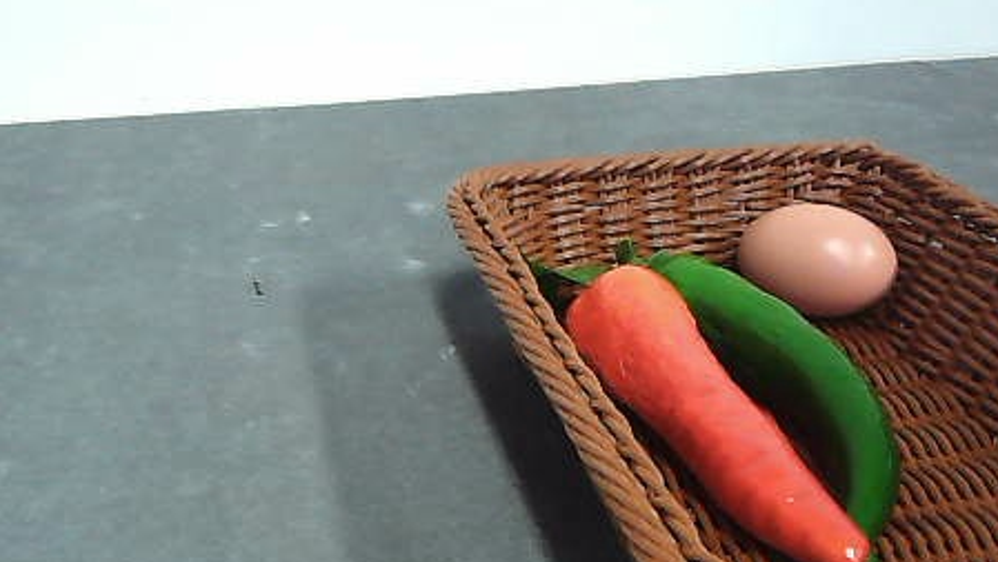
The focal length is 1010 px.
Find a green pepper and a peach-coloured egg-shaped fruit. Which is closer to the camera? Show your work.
Green pepper: pixel (805, 374), depth ~ 33.2 cm
Peach-coloured egg-shaped fruit: pixel (816, 256), depth ~ 39.3 cm
Compare the depths: 33.2 < 39.3
Answer: green pepper
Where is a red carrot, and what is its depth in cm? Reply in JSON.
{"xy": [705, 418], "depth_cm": 30.7}
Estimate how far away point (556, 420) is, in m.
0.38
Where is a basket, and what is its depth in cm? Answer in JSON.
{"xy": [639, 527], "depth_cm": 23.2}
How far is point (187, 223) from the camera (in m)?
0.55
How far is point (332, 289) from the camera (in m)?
0.48
